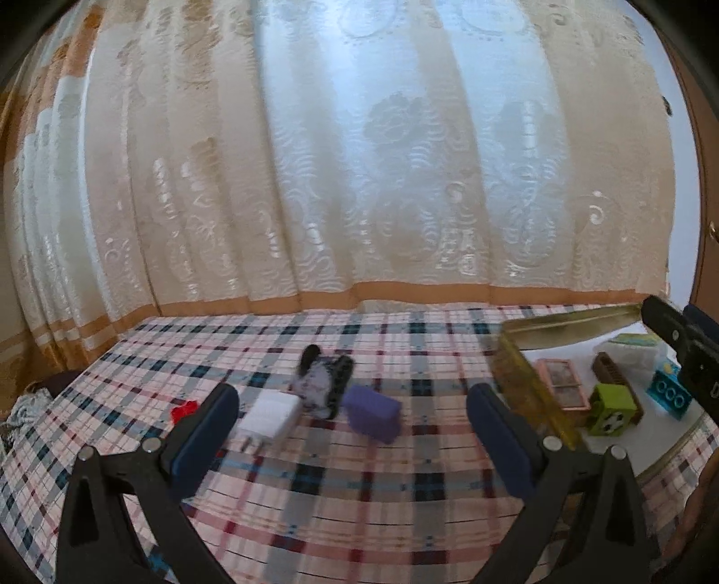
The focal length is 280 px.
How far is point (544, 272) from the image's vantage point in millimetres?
334

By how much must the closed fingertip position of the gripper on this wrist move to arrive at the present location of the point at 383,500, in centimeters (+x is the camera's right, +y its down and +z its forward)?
(2.1, 9.1, 1.6)

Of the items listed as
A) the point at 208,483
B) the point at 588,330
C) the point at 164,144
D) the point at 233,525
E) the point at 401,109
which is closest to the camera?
the point at 233,525

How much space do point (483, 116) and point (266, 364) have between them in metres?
0.413

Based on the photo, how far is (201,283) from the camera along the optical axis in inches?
16.71

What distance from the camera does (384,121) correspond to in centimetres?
30.0

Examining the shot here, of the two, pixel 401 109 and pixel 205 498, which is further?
pixel 401 109

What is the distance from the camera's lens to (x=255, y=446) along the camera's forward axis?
0.194 meters

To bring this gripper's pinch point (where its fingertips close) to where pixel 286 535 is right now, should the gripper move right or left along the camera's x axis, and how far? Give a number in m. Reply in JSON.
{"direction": "left", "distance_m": 0.041}

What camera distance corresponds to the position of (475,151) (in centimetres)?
27.7

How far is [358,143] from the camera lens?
0.331 m

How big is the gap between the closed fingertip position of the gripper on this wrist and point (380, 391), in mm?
130

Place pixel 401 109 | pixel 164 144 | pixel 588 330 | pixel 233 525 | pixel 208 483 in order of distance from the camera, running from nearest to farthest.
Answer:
pixel 233 525 < pixel 208 483 < pixel 588 330 < pixel 401 109 < pixel 164 144

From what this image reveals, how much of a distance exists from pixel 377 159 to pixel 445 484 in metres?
0.367

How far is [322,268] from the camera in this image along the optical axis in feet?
1.225

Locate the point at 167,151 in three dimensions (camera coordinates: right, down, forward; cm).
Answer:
(-29.6, -25.1, 31.6)

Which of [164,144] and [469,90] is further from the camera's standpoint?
[164,144]

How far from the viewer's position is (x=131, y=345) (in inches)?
14.44

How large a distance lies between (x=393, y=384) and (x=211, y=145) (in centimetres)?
40.9

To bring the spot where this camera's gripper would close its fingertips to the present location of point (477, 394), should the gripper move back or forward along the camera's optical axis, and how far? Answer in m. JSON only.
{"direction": "back", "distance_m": 0.037}

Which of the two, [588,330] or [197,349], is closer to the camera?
[588,330]

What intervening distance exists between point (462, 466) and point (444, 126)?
348 mm

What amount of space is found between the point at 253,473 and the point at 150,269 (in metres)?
0.442

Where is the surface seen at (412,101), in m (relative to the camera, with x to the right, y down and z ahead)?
(0.075, -0.255, 0.264)

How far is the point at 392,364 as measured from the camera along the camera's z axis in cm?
28.4

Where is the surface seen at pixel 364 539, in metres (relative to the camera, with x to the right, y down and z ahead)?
(0.007, 0.139, 0.121)

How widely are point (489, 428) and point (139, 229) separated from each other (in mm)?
561
